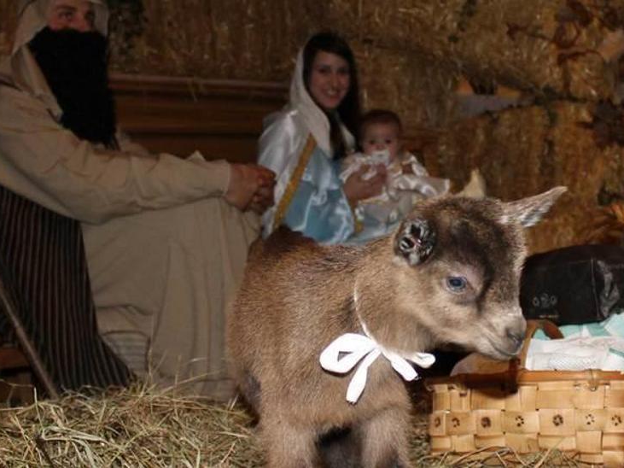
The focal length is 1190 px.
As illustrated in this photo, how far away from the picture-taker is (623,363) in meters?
3.16

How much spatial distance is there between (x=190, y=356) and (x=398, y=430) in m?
1.99

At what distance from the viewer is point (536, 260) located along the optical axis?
12.2 feet

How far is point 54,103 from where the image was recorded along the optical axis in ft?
16.2

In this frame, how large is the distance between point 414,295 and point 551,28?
11.8ft

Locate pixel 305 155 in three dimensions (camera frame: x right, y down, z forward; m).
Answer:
(-0.03, -0.35, 5.42)

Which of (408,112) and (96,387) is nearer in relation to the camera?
(96,387)

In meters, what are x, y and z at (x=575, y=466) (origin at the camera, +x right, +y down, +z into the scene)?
(0.69, 0.61, 3.06)

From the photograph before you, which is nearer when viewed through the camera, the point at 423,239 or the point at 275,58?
the point at 423,239

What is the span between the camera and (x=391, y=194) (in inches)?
215

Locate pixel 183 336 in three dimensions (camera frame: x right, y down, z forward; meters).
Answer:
(-0.51, 0.40, 4.77)

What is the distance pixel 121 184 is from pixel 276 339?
6.76 ft

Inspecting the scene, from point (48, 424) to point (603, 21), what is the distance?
3.51 m

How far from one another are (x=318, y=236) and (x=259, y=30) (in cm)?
201

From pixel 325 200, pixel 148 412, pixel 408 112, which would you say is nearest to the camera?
pixel 148 412

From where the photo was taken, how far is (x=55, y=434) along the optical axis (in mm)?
3292

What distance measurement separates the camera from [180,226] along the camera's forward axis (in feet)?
16.0

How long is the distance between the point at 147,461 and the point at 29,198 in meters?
1.80

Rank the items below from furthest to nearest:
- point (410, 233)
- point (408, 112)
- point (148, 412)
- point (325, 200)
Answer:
1. point (408, 112)
2. point (325, 200)
3. point (148, 412)
4. point (410, 233)

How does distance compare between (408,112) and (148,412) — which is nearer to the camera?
(148,412)

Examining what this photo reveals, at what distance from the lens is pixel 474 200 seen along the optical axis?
8.82ft

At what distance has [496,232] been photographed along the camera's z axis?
2.58 m

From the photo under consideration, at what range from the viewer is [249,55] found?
6.85 metres
